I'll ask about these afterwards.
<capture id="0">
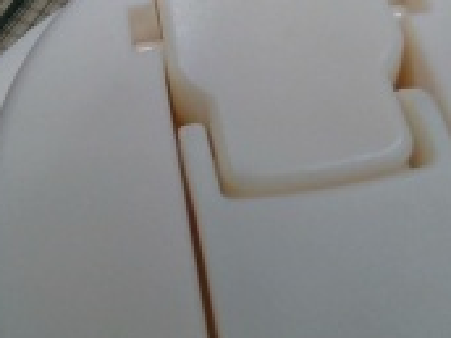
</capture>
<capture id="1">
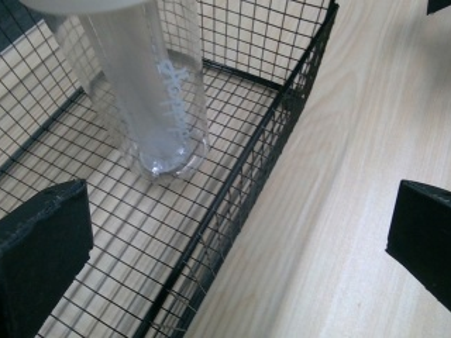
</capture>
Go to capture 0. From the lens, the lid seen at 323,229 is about 6.0 centimetres away.
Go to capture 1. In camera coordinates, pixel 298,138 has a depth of 28.2 centimetres.
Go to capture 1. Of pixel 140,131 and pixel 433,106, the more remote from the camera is pixel 433,106.
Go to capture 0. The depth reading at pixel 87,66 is 7.3 centimetres.
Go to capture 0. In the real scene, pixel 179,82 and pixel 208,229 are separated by 2.0 centimetres, point to point.
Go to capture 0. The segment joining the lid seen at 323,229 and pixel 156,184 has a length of 1.9 centimetres.
